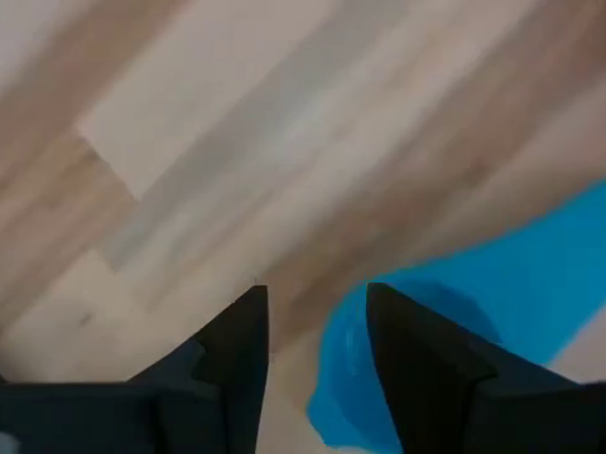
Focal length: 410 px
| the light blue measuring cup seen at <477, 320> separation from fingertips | 5.1 cm |
